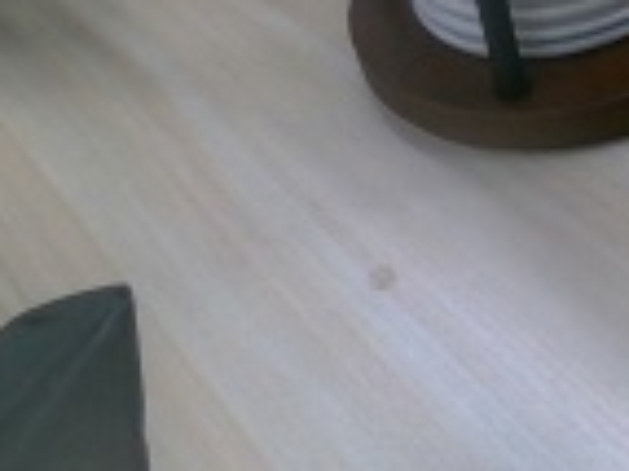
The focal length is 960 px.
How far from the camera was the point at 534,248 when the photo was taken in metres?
0.196

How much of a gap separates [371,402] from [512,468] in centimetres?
3.2

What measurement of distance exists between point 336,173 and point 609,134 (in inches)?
2.55

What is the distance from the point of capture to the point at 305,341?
0.200 meters

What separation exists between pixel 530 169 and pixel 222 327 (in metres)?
0.076

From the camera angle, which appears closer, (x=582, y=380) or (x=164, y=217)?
(x=582, y=380)

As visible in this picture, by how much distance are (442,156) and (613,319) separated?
6.2 cm

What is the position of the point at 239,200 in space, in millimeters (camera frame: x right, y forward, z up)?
(-17, 236, 8)

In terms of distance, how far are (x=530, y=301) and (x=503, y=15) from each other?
5.8 cm

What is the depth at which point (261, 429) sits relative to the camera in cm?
18.9

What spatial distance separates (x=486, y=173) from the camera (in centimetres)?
21.4

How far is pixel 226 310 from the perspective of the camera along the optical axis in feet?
0.700

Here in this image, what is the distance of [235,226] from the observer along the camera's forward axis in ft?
0.754

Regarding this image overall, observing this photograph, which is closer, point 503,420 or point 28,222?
point 503,420

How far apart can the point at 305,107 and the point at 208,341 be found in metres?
0.073

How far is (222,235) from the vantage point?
0.230 meters

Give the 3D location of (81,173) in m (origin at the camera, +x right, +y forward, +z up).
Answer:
(-0.061, 0.263, 0.016)

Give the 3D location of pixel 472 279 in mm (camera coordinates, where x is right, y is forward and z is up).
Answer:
(33, 196, -9)

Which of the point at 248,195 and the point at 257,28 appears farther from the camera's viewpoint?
the point at 257,28

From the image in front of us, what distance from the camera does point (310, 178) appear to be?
0.765 feet

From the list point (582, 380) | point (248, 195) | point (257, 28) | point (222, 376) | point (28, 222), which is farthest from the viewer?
point (257, 28)

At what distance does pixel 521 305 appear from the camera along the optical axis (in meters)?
0.188

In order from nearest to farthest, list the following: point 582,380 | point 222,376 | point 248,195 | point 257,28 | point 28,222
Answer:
1. point 582,380
2. point 222,376
3. point 248,195
4. point 28,222
5. point 257,28
